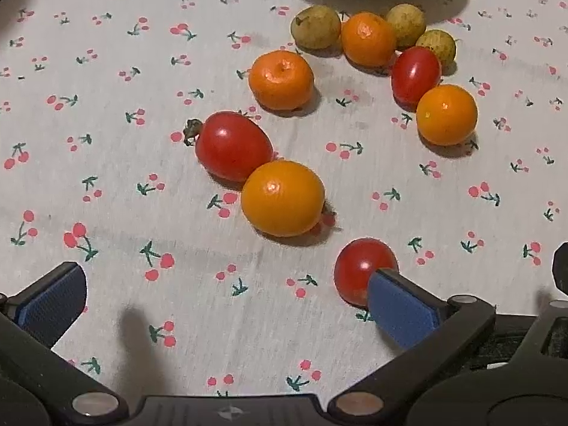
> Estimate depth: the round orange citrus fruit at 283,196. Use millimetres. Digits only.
182
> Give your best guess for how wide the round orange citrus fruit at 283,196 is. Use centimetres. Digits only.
4
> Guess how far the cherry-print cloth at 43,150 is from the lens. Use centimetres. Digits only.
23
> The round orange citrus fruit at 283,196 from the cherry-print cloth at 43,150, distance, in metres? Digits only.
0.13
